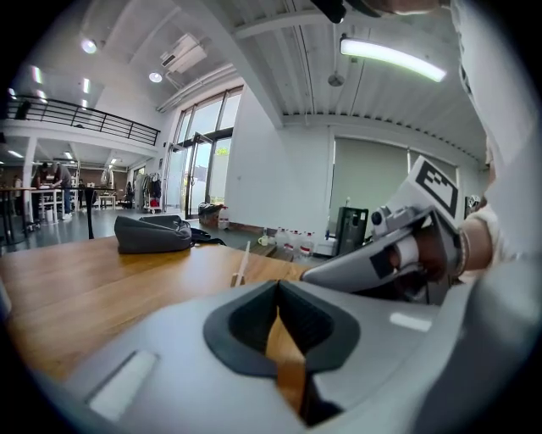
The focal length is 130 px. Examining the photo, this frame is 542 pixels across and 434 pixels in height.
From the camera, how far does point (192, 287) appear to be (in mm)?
264

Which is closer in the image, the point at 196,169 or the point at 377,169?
the point at 377,169

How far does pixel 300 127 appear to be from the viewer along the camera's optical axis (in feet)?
7.778

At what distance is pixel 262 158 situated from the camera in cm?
265.2

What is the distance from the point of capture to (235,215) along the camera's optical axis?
2.936m

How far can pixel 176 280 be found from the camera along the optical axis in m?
0.275

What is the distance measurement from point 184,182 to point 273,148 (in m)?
3.472

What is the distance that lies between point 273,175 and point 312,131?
4.101ft

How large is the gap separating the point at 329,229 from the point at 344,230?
0.744 m

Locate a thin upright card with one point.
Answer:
[243,258]

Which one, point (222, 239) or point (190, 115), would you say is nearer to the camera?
point (222, 239)

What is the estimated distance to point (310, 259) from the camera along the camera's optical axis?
233.5 centimetres

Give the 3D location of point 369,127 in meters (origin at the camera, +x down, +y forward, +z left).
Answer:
(-1.774, 1.881, -1.913)

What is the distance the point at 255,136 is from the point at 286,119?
2.640ft

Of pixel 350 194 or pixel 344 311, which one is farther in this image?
pixel 350 194

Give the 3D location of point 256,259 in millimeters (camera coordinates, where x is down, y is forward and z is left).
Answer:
(170, 487, 67)

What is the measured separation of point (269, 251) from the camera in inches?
82.07

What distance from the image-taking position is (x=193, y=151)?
9.735ft
